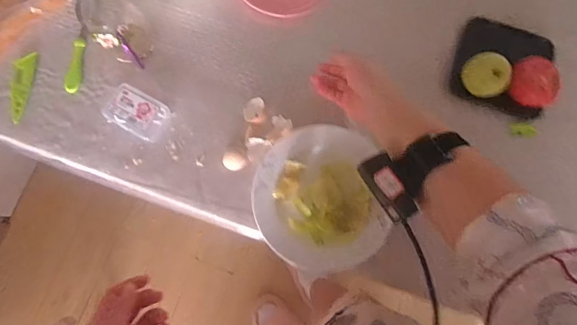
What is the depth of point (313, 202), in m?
0.560
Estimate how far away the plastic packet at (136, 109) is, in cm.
60.9
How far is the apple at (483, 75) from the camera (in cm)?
60.8
